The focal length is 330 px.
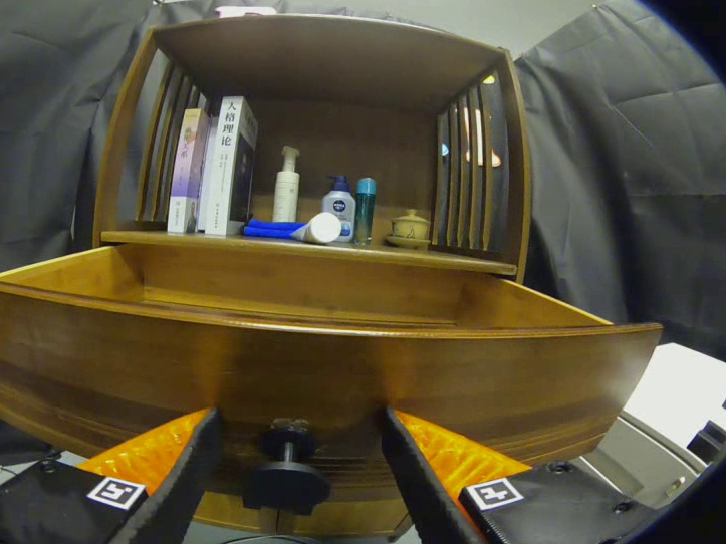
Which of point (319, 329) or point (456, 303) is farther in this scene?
point (456, 303)

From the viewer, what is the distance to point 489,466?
0.283 ft

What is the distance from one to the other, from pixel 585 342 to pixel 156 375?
221 mm

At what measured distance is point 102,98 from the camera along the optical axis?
0.661 meters

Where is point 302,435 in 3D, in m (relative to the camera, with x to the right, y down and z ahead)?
(-0.023, 0.080, 0.123)

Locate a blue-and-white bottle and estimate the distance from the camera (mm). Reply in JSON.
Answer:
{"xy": [338, 206], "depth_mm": 580}

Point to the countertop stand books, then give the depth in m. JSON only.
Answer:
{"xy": [221, 167], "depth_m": 0.450}

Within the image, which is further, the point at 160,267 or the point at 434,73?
the point at 434,73

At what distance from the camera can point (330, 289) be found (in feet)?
1.460

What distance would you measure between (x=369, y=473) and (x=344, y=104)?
2.537 ft

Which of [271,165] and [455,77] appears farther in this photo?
[271,165]

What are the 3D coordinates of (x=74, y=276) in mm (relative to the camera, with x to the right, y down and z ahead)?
(-271, 2, 225)

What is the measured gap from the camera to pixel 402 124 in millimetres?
698

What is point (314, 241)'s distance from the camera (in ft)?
1.229

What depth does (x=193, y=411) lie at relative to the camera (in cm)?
12.0

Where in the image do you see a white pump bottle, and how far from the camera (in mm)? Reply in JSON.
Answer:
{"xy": [286, 183], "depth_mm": 569}

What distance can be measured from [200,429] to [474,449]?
0.104 m

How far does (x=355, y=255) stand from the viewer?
14.02 inches

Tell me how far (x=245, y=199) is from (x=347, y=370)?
52.5 centimetres

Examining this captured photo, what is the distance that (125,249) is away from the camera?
0.337 meters

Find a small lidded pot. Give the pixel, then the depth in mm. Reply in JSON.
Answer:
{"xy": [410, 230], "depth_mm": 616}

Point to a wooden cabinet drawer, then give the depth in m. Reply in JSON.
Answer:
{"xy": [281, 376], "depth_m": 0.124}
